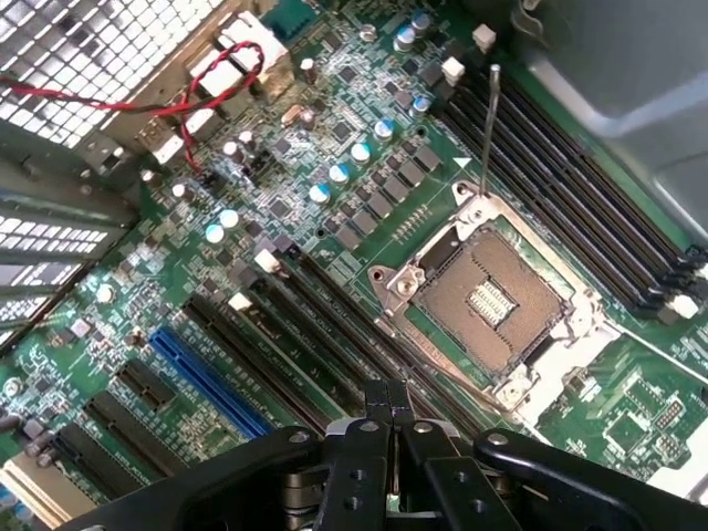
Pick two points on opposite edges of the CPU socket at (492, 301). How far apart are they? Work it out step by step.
True span ≈ 8.0 cm
Endpoints: (431, 368), (546, 243)
Apparent span = sqrt((546 - 431)^2 + (368 - 243)^2) = 170 px
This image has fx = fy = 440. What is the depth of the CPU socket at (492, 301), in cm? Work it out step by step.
Depth = focal length * true span / apparent span = 440 * 8.0 / 170 = 20.7 cm
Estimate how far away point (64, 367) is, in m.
0.20
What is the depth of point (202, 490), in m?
0.08
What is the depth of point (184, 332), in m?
0.20
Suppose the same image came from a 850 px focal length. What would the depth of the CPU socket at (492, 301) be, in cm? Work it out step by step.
Depth = focal length * true span / apparent span = 850 * 8.0 / 170 = 40.0 cm
